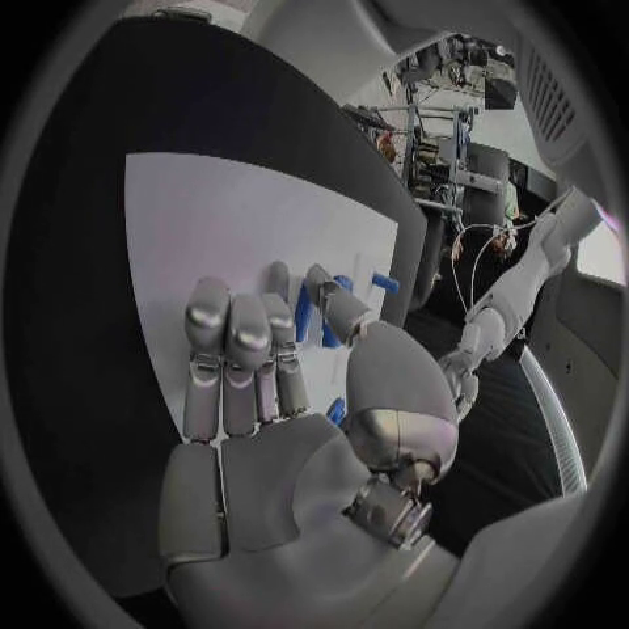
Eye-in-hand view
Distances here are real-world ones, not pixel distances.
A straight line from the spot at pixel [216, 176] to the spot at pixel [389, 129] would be 1.151 meters long.
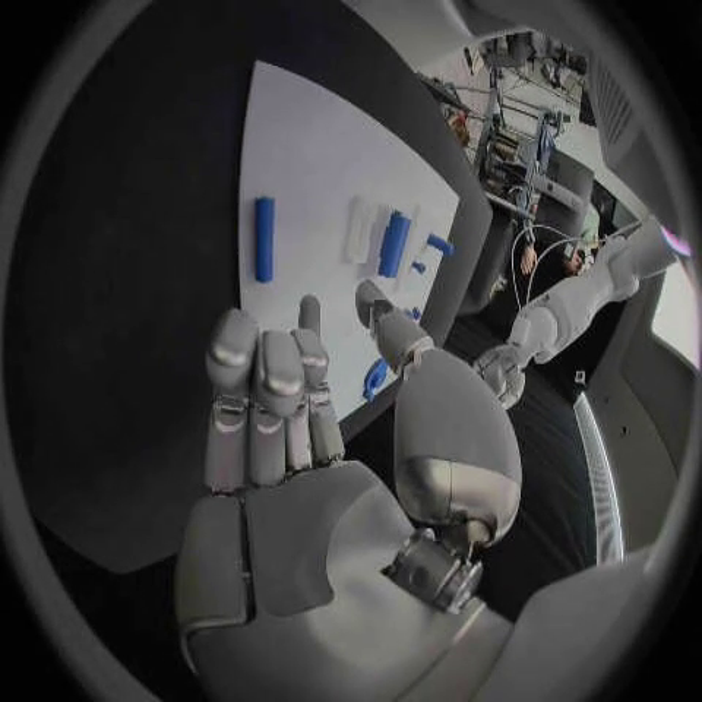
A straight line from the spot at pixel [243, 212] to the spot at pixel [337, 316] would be 0.143 meters long.
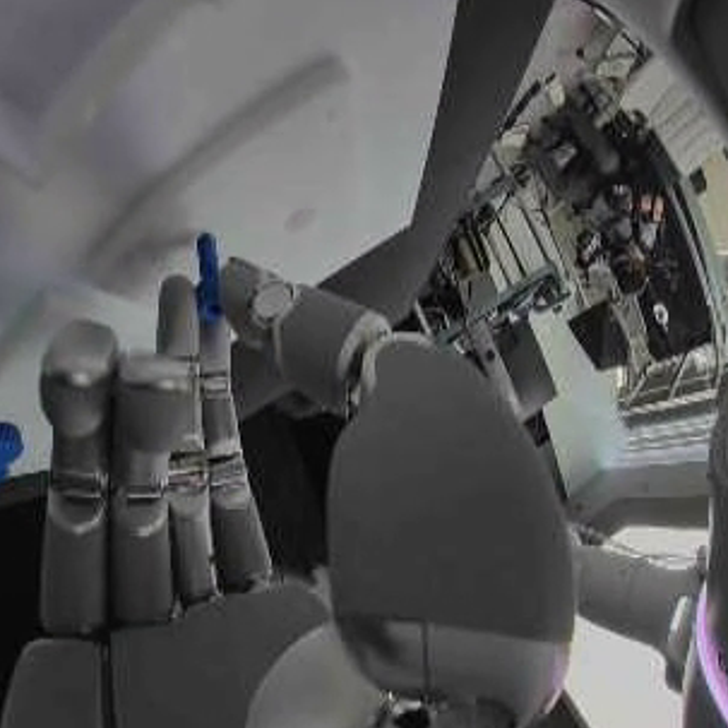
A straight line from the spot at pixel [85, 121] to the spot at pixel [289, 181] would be 0.081 meters long.
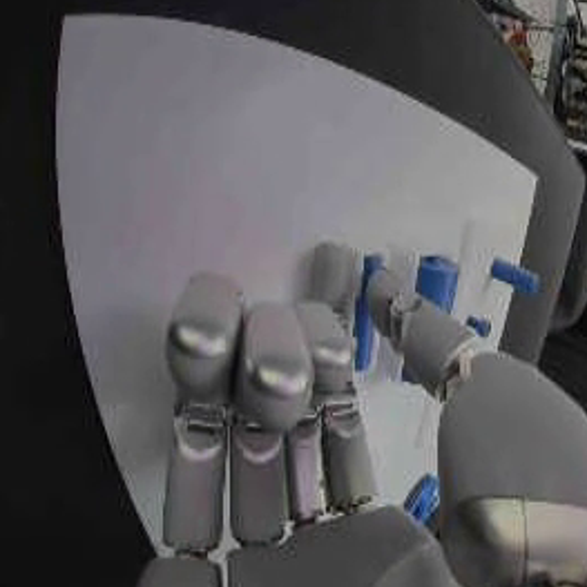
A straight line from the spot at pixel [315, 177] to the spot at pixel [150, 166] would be 0.065 meters long.
